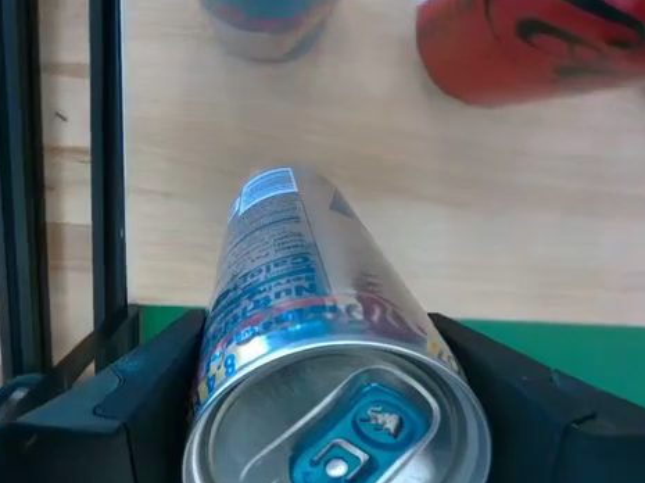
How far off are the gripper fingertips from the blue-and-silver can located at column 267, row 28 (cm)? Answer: 13.9cm.
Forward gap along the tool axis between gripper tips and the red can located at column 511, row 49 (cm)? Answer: The red can located at column 511, row 49 is 3.9cm ahead.
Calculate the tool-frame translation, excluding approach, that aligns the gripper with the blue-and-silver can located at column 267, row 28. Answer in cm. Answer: The in-plane displacement from the gripper axis to the blue-and-silver can located at column 267, row 28 amounts to 1.4cm left and 8.0cm up.
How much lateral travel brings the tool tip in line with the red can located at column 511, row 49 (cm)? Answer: 5.5cm right to line up with the red can located at column 511, row 49.
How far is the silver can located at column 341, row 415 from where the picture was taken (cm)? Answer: 7.3cm or so.
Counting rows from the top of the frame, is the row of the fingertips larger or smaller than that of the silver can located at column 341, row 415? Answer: The row number is smaller for the fingertips.
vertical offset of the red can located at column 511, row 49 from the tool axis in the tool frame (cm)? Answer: Nudge it 6.6cm up.
